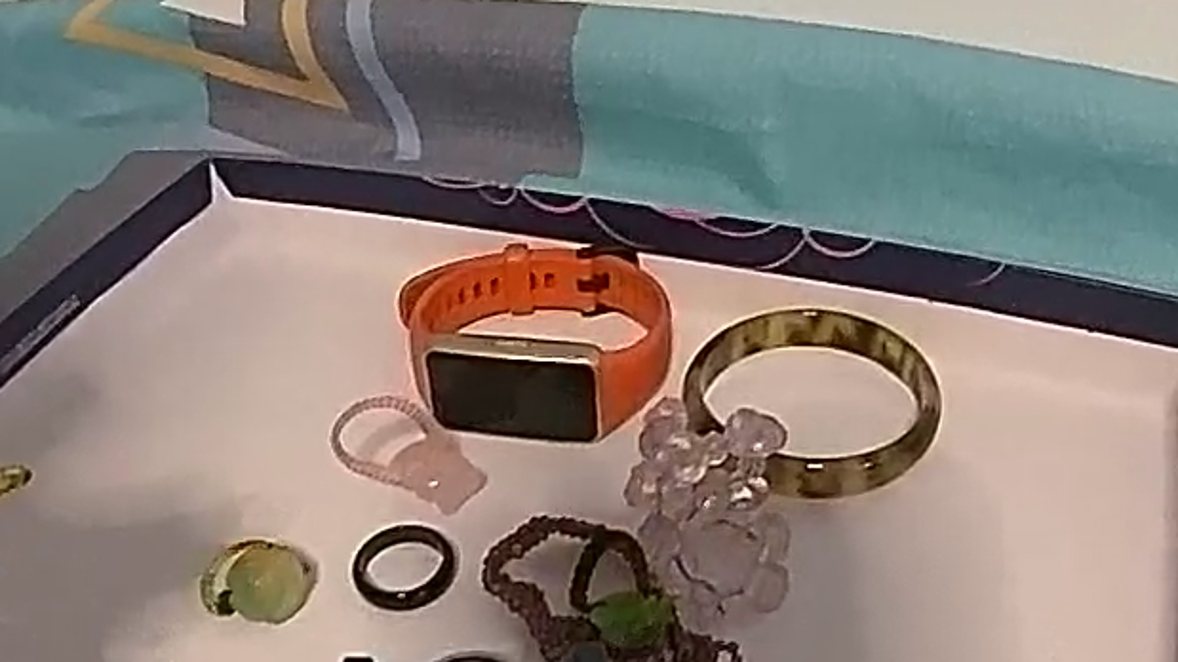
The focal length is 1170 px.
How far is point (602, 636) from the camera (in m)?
0.23
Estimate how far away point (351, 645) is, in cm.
23.7
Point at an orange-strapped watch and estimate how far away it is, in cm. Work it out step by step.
Location: (556, 389)
Edges: (407, 334), (671, 351)
Span in the image = sqrt((671 - 407)**2 + (351 - 334)**2) = 265 px
Real span ~ 6.4 cm
Depth = focal length * real span / span in the image = 1170 * 6.4 / 265 = 28.3 cm
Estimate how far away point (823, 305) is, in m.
0.29
